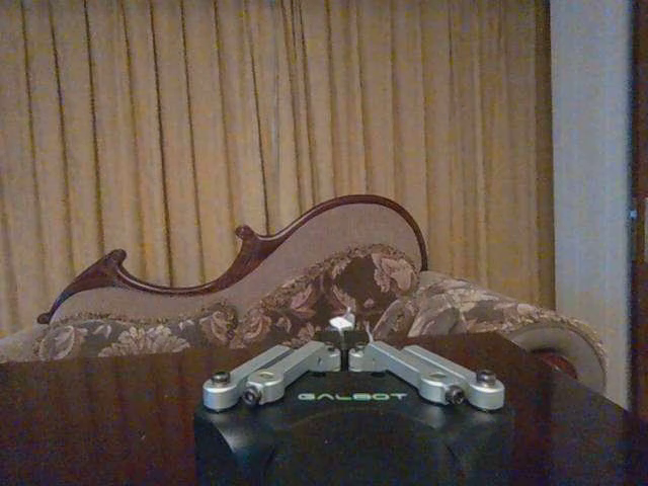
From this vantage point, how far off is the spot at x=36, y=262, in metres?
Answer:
2.202
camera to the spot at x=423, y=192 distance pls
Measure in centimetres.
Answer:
232.0
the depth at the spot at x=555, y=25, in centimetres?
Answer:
187.5
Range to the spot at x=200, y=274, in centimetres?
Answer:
227.2
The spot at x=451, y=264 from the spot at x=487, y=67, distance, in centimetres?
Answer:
118.2
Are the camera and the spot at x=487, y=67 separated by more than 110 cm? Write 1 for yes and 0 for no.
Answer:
1
